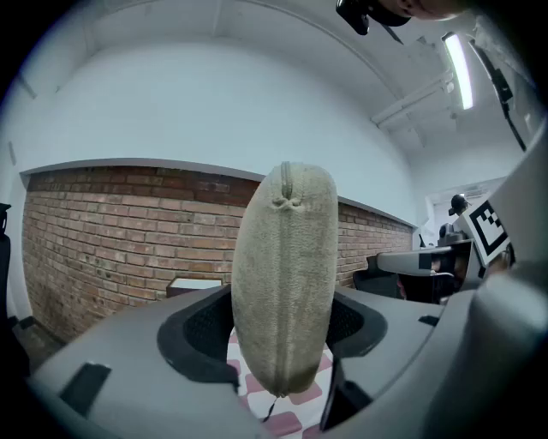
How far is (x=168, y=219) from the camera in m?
0.536

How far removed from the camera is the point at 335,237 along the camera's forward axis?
0.236 feet

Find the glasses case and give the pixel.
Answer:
[283, 274]

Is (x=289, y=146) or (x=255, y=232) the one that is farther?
(x=289, y=146)

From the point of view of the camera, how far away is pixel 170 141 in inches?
17.11

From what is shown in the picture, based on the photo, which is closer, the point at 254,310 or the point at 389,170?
the point at 254,310

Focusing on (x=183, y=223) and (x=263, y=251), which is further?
(x=183, y=223)

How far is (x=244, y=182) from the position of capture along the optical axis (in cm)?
70.2

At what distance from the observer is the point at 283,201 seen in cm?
7.0

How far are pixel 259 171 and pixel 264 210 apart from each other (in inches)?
22.59

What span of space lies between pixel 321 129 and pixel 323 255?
1.051 meters

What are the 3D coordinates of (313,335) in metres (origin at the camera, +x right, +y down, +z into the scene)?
(0.026, 0.073, 0.065)

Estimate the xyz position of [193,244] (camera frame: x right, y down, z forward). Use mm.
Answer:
(-394, 111, 577)

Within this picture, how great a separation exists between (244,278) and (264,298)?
0.057 feet

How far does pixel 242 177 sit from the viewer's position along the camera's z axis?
631 millimetres

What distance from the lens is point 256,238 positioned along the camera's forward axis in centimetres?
7.4

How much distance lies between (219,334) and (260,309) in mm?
42

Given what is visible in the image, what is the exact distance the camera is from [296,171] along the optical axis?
74 mm
